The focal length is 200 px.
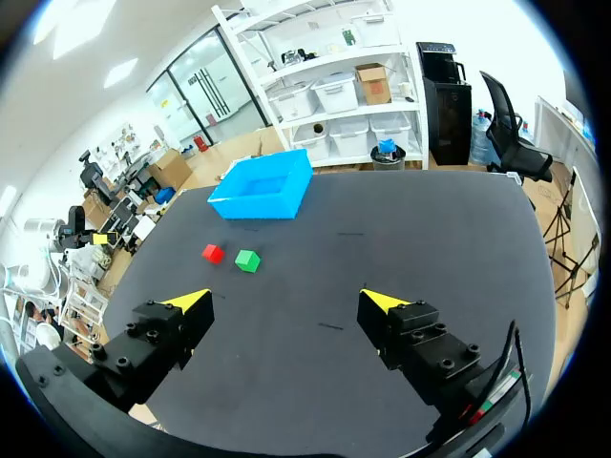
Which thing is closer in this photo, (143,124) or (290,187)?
(290,187)

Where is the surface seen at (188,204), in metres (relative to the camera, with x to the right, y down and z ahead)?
(-0.394, -0.069, 0.680)

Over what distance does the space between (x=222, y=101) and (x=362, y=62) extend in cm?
298.1

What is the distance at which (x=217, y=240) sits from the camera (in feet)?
1.536

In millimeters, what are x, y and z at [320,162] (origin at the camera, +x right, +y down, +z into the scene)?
(216, -507, 1635)

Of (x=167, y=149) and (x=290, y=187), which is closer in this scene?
(x=290, y=187)

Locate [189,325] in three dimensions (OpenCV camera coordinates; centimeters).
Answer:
(-4.9, 4.8, 7.6)

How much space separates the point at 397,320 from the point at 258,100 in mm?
3833

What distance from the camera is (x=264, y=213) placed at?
0.435m

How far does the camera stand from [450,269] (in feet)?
0.727

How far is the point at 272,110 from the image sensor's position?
1392 mm

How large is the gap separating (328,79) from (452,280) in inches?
58.28

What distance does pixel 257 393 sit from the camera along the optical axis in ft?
0.673

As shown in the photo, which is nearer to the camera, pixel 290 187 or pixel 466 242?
pixel 466 242

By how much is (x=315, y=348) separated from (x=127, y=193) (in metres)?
4.368

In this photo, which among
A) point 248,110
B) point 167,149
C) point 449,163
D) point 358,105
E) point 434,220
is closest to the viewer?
point 434,220

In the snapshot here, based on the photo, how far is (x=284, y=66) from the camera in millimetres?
1200

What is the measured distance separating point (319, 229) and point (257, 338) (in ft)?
0.722

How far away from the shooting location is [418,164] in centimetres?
136.3

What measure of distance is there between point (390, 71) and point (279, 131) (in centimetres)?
109.5

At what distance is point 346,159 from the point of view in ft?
4.986

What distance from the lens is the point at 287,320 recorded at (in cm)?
27.6

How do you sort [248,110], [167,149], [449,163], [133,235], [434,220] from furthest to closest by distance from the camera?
[167,149], [248,110], [133,235], [449,163], [434,220]
